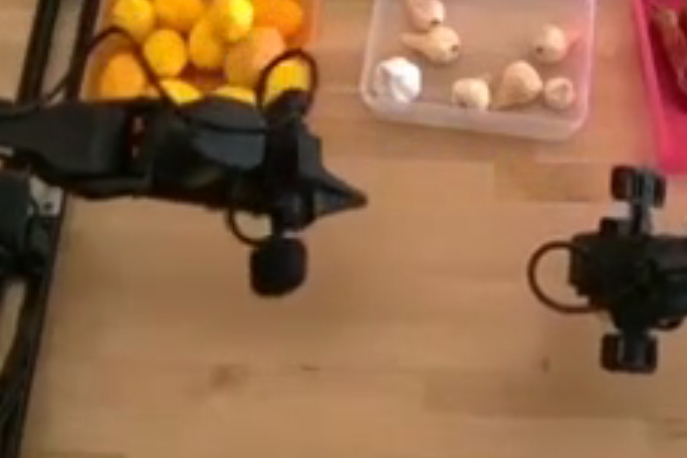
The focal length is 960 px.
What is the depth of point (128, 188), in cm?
76.0
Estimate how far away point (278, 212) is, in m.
0.853
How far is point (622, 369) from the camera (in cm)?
82.2
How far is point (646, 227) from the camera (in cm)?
85.9
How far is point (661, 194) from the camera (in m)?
0.865
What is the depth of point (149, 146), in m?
0.769
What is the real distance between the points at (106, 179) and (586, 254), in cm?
39.3
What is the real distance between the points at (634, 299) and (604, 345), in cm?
12.6
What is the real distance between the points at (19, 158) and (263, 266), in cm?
21.9
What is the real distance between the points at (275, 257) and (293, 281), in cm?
2.6
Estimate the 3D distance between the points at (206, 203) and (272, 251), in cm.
7.0
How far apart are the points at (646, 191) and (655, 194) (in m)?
0.011
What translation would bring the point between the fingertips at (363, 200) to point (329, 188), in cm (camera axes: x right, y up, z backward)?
-2.9, 1.3, 2.2
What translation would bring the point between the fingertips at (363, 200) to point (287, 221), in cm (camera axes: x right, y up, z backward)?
-6.4, -1.5, 5.6
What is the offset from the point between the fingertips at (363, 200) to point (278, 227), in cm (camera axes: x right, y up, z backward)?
-7.1, -1.9, 6.5
